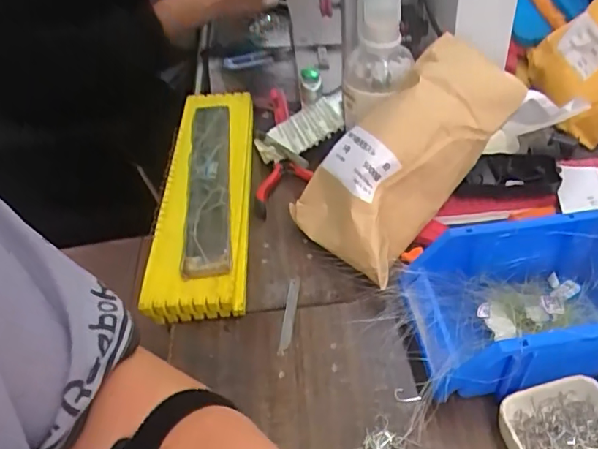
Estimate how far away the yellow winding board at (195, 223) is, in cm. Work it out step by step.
Opposite edges: (201, 94), (192, 320)
Physical size ≈ 24.5 cm
Size in the image = sqrt((201 - 192)^2 + (320 - 94)^2) = 226 px
Focal length ≈ 540 px
Depth = focal length * physical size / size in the image = 540 * 24.5 / 226 = 58.5 cm
